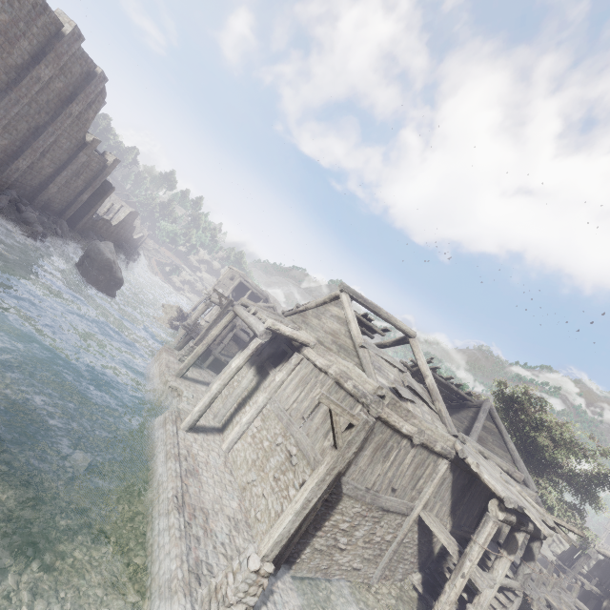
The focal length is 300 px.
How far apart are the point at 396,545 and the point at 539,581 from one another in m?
7.09

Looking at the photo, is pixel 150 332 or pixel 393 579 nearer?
pixel 393 579

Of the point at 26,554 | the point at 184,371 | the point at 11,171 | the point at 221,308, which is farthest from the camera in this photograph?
the point at 11,171

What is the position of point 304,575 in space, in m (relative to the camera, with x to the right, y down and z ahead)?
(-0.02, 8.80, 9.94)

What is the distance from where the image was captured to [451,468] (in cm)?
1192

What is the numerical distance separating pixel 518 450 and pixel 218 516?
78.7 ft

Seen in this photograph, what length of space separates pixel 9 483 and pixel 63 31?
87.8 ft

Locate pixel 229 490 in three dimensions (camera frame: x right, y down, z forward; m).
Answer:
(-2.60, 6.37, 10.48)

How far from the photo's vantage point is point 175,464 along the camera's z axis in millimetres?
9516

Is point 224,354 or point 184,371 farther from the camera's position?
point 224,354

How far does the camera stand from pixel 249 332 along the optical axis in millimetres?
24422

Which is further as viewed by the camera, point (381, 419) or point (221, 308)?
point (221, 308)

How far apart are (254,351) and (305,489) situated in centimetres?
647

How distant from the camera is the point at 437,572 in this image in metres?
12.6

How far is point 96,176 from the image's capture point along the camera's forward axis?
109 ft

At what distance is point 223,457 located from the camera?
12.1 metres

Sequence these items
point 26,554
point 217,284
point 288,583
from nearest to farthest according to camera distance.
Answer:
point 26,554
point 288,583
point 217,284

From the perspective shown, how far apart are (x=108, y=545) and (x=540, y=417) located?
2646 cm

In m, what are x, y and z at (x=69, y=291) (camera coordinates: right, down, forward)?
(-16.38, -0.96, 21.17)

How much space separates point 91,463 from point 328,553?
7803mm

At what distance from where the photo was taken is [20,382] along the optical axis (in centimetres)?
1002

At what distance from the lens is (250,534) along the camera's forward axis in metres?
9.27

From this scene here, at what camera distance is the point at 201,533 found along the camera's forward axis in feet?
26.2
